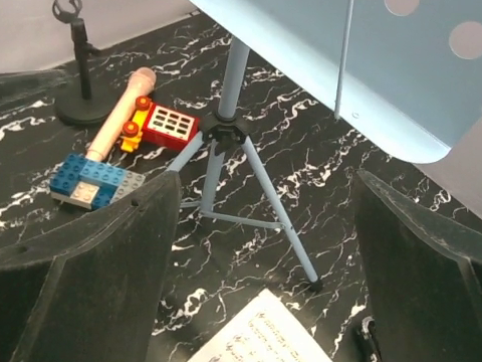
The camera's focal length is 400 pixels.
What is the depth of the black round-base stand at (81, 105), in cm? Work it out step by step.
Physical size: about 10.6 cm
Opposite edges: (64, 122), (103, 84)
Apparent size = sqrt((103 - 64)^2 + (122 - 84)^2) = 54 px
Depth = focal length * physical size / apparent size = 400 * 10.6 / 54 = 78.5 cm
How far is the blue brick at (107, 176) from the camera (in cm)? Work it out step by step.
Physical size: about 6.5 cm
Opposite edges: (82, 167), (121, 182)
Apparent size = sqrt((121 - 82)^2 + (182 - 167)^2) = 42 px
Depth = focal length * physical size / apparent size = 400 * 6.5 / 42 = 61.9 cm
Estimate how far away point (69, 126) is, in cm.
70.9
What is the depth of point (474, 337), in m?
0.06
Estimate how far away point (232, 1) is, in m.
0.28
